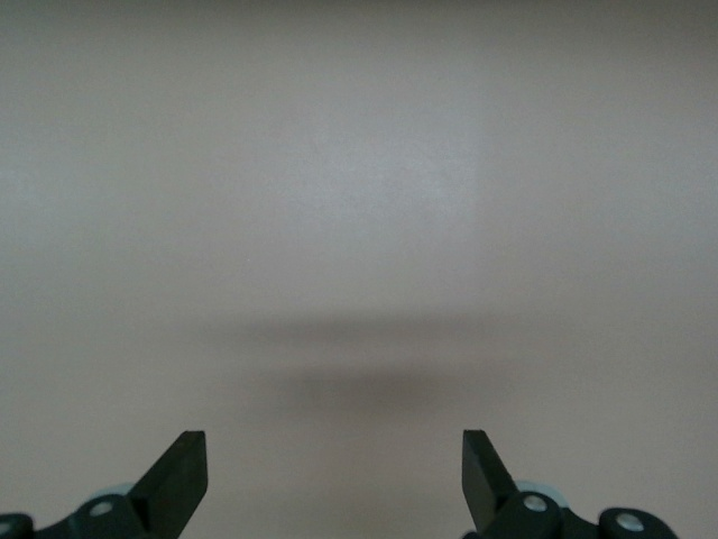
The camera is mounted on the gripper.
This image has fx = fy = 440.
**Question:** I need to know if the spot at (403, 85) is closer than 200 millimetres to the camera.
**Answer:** no

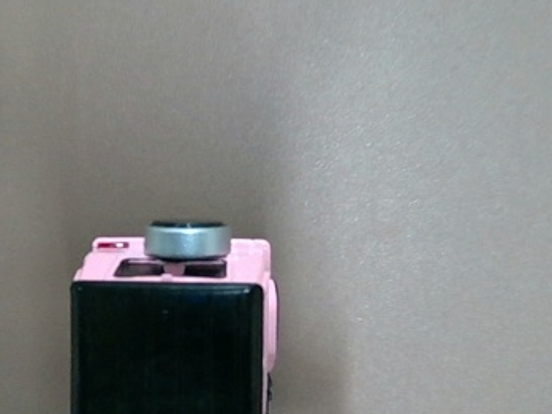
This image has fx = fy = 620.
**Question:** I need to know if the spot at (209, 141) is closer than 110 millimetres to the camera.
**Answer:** no

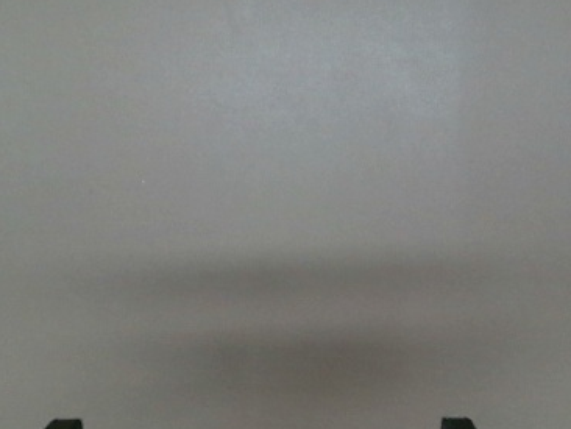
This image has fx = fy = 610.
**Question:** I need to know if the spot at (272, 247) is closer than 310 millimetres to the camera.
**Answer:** no

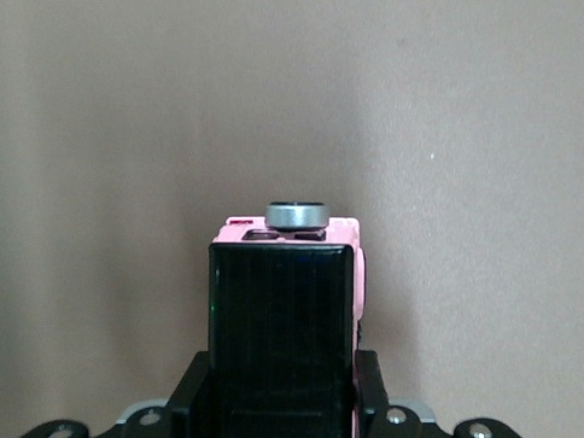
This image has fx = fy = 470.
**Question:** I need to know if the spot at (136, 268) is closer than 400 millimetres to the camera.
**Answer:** yes

